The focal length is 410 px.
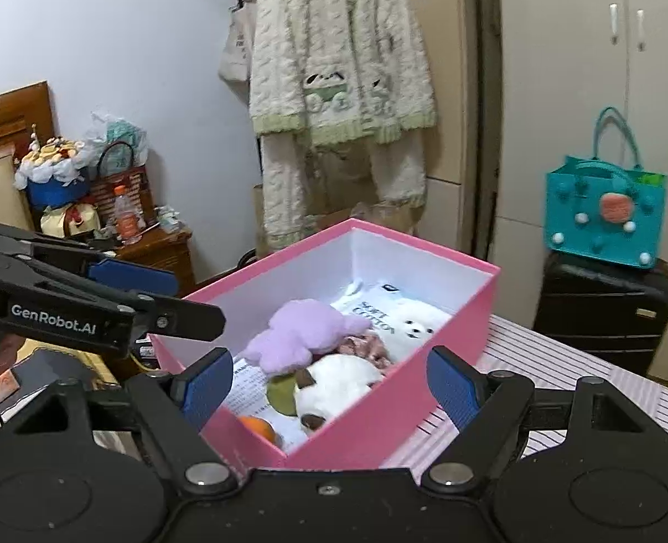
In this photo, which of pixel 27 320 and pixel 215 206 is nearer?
pixel 27 320

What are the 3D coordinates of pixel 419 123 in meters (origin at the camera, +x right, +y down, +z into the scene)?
(0.255, -0.438, 1.151)

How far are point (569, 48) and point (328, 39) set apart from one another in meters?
0.64

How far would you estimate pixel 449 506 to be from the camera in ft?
0.16

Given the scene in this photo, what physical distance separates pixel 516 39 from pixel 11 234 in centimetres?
114.7

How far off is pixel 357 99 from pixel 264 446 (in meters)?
1.01

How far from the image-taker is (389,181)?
137.1 cm

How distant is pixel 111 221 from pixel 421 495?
129.6 centimetres

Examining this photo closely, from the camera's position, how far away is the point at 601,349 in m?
0.85

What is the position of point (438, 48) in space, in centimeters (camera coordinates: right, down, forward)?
(33.6, -71.0, 114.6)

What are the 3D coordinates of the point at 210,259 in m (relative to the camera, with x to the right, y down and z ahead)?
(-0.523, -0.050, 1.685)

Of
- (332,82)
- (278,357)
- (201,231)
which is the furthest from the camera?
(201,231)

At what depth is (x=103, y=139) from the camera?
3.700 feet

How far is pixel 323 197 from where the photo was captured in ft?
5.40

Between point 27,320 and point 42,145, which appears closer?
point 27,320

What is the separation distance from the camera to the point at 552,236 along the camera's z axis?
89.9 cm

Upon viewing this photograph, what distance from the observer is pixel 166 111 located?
1.35m

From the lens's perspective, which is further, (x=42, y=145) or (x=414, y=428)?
(x=42, y=145)

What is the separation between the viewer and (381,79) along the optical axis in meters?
1.11

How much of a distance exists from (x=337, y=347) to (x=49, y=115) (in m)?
1.27

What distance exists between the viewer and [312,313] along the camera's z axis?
15.99 inches

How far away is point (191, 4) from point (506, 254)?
55.93 inches

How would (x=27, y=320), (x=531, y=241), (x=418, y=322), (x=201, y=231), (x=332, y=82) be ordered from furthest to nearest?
(x=201, y=231), (x=531, y=241), (x=332, y=82), (x=418, y=322), (x=27, y=320)
